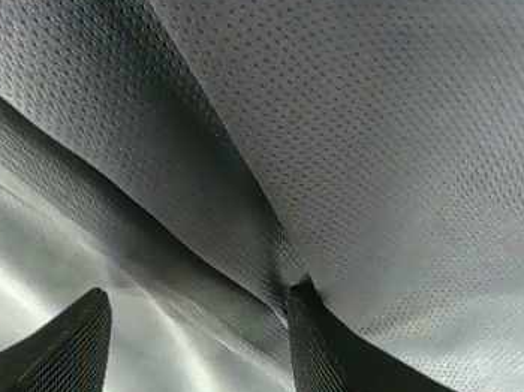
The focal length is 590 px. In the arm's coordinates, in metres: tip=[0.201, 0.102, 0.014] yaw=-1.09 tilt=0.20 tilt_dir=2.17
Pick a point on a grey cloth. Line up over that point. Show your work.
Grey cloth: at (422, 63)
Where the gripper would land: (199, 285)
Offset right in the picture ≈ 0.038 m
Offset up in the picture ≈ 0.070 m
Picture right, in the arm's axes = (cos(yaw), sin(yaw)) = (cos(-1.09), sin(-1.09)) = (0.462, -0.887)
Picture up, in the arm's axes = (-sin(yaw), cos(yaw)) = (0.887, 0.462)
Move = offset right · picture right + offset up · picture up = 0.038 · (0.462, -0.887) + 0.070 · (0.887, 0.462) = (0.080, -0.001) m
New position = tip + move = (0.201, 0.102) + (0.080, -0.001) = (0.281, 0.101) m
Distance to move = √(0.080² + (-0.001)²) = 0.080 m
Lined up already (within 0.02 m)? 0.080 ≥ 0.02, so no
